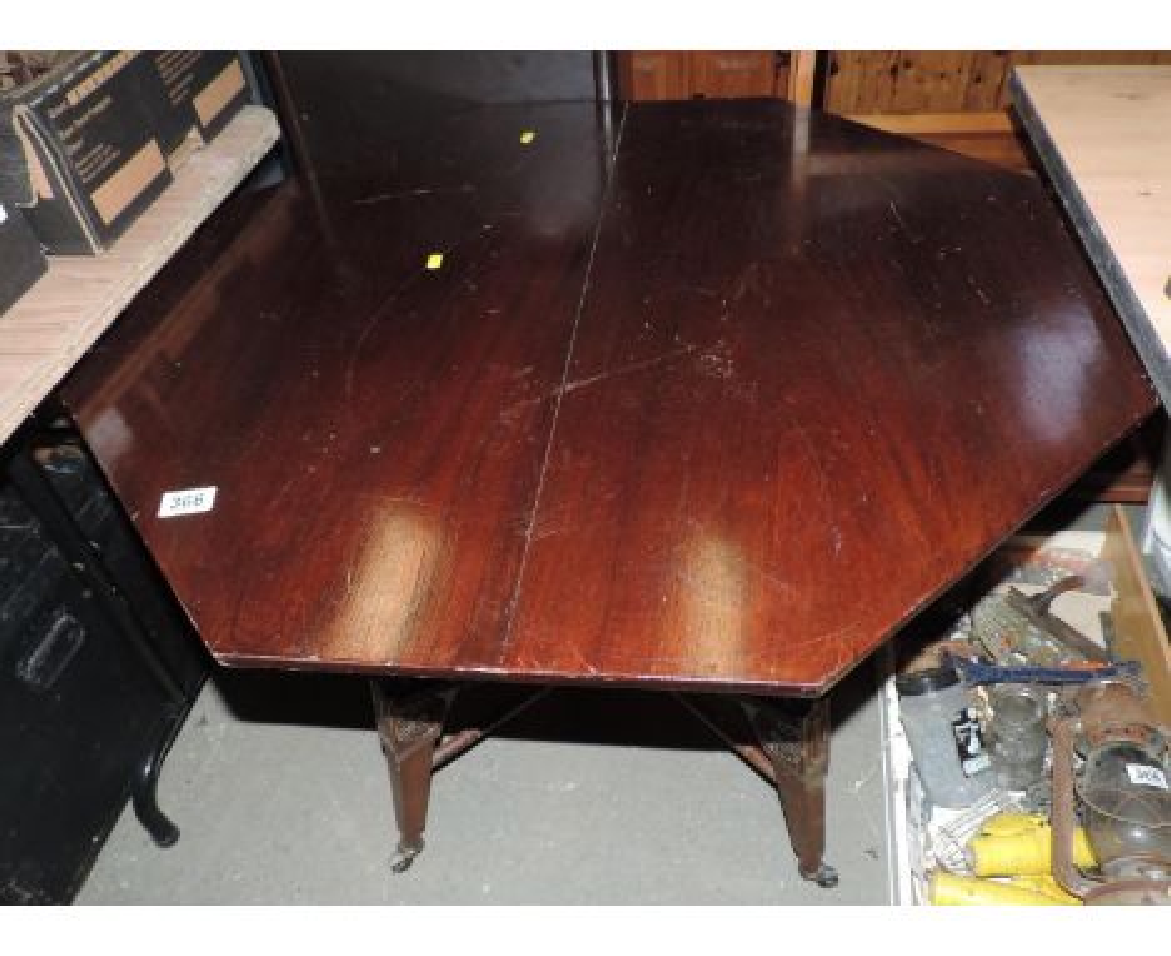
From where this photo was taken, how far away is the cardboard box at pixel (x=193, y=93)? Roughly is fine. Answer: 1.98 meters
